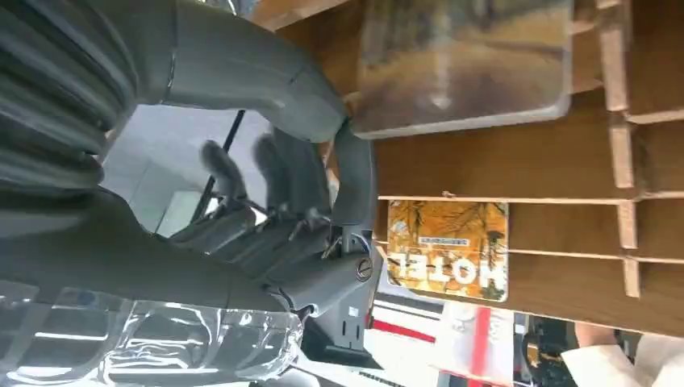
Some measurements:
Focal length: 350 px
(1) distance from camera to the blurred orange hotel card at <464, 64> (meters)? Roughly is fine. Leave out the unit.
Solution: 0.09
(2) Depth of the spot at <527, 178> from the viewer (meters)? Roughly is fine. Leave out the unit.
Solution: 0.12
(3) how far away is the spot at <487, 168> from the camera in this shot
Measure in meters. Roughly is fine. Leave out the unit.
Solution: 0.13
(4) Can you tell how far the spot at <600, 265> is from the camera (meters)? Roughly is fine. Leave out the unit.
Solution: 0.14
